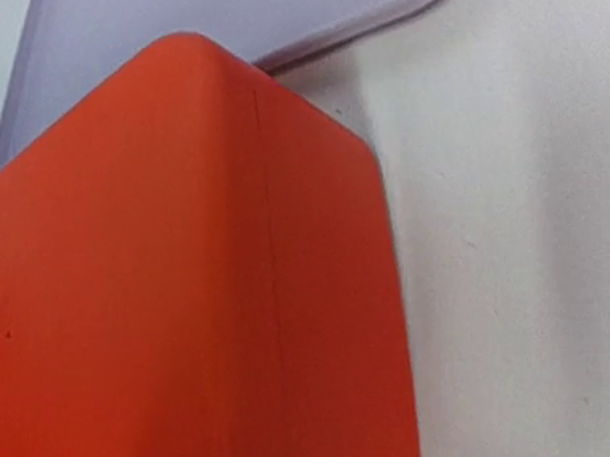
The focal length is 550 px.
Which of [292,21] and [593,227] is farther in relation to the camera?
[292,21]

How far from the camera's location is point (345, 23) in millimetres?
153

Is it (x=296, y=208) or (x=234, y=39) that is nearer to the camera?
(x=296, y=208)

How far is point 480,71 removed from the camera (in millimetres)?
128

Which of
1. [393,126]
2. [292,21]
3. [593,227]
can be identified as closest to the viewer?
[593,227]

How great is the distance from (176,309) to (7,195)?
0.303ft

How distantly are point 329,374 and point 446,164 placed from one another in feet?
0.187

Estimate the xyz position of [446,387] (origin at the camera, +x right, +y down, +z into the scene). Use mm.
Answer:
(32, 34, 117)

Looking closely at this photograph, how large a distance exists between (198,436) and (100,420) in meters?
0.029

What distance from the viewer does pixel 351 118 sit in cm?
14.8

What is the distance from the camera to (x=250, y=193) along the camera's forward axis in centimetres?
10.1

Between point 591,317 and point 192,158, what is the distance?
84mm

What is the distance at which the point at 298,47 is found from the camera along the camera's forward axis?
166 millimetres

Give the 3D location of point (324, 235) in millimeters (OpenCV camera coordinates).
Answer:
(4, 1, 114)

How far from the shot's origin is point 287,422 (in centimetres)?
9.0

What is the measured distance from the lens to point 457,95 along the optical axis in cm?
12.9

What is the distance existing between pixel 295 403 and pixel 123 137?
0.067 m

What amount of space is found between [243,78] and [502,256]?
0.066 m

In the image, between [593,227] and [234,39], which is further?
[234,39]

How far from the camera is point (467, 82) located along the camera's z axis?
0.129 m

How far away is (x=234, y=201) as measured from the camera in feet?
0.317

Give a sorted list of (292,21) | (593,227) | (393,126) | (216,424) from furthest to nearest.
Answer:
(292,21), (393,126), (593,227), (216,424)

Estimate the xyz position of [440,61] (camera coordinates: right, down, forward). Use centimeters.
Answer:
(3.5, -4.2, 13.3)
